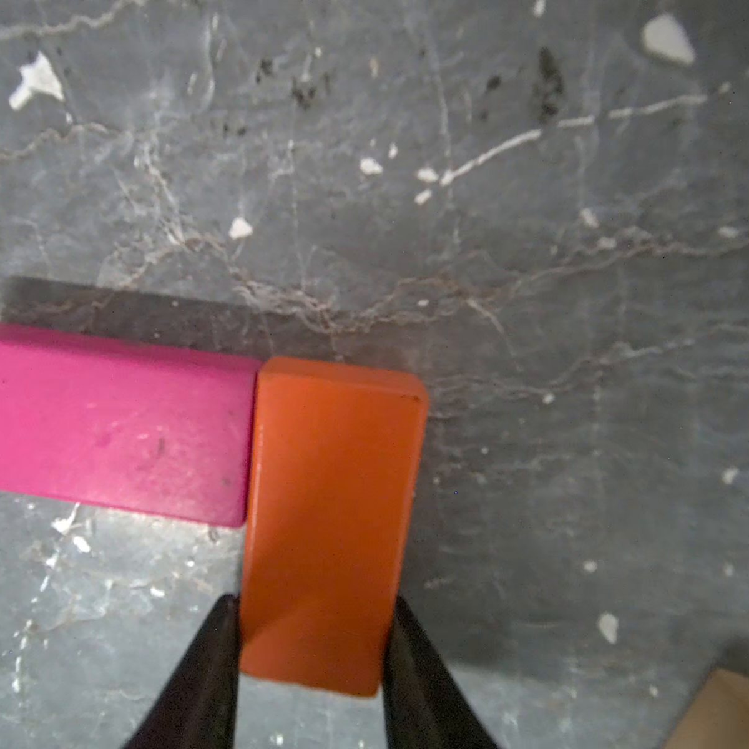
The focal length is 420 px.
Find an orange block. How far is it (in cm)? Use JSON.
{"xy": [340, 417], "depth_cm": 7.3}
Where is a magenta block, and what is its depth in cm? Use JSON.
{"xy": [90, 419], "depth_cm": 7.8}
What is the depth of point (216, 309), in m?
0.087
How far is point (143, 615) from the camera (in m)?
0.104
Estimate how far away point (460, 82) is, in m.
0.075
